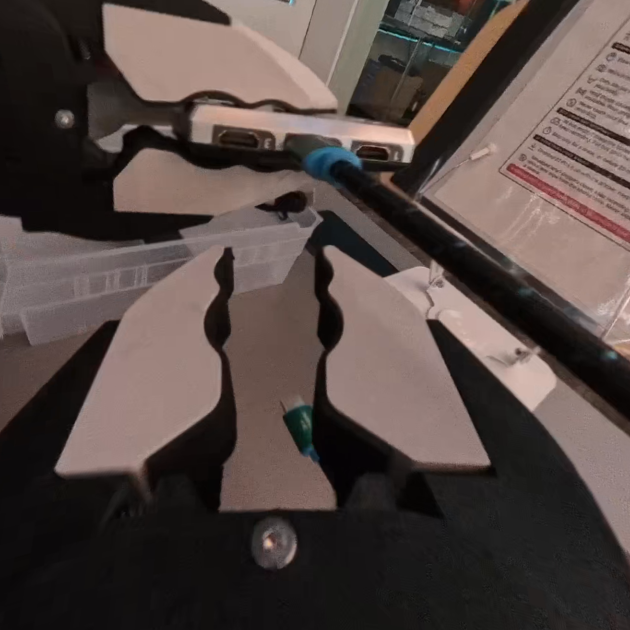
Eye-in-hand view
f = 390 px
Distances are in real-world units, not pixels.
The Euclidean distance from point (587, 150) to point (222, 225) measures 34.8 centimeters.
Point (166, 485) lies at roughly 6.1 centimeters from the camera.
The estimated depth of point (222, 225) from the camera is 42.2 centimeters.
